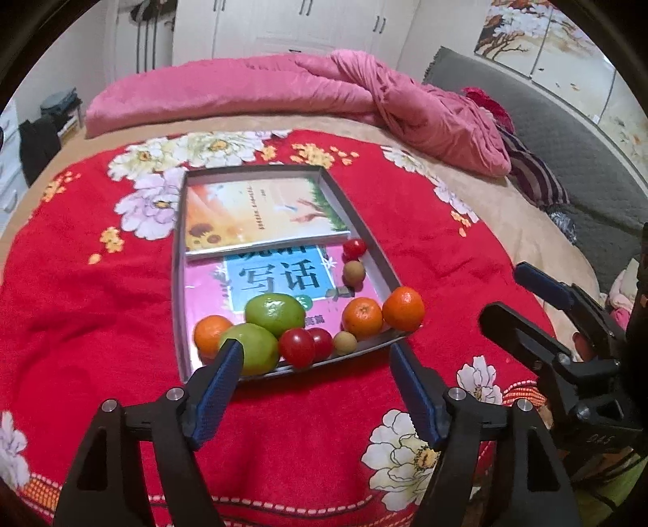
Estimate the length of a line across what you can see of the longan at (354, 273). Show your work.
Real size ≈ 2.9 cm
Opposite edges: (354, 260), (354, 286)
Size in pixels = 286 − 260 = 26 px
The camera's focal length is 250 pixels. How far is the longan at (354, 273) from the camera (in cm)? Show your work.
Distance from the camera = focal length × real size ÷ size in pixels = 250 × 2.9 ÷ 26 = 27.9 cm
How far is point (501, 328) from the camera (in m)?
0.097
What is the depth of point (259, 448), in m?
0.166
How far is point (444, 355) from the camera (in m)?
0.250
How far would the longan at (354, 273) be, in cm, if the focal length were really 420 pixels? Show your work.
Distance from the camera = focal length × real size ÷ size in pixels = 420 × 2.9 ÷ 26 = 46.8 cm
